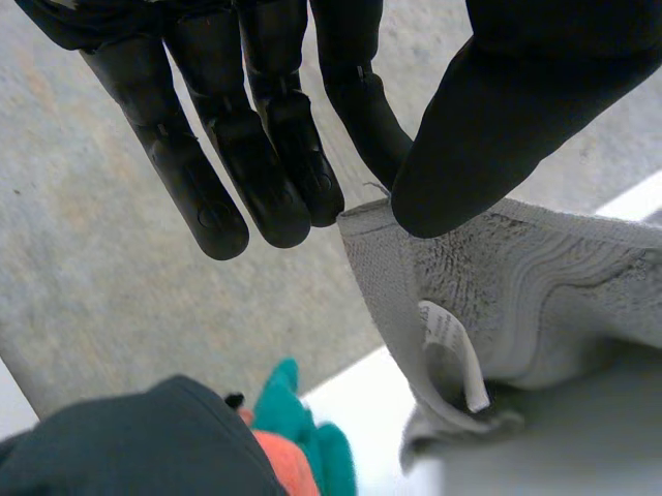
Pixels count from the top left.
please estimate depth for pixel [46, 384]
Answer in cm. 57.2 centimetres
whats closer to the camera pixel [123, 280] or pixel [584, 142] pixel [123, 280]
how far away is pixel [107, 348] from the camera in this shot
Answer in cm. 58.7 centimetres
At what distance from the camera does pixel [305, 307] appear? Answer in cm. 64.1 centimetres
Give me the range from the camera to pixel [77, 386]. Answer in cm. 57.9 centimetres
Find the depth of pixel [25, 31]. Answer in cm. 57.3 centimetres
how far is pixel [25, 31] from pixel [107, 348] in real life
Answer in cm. 46.8 centimetres
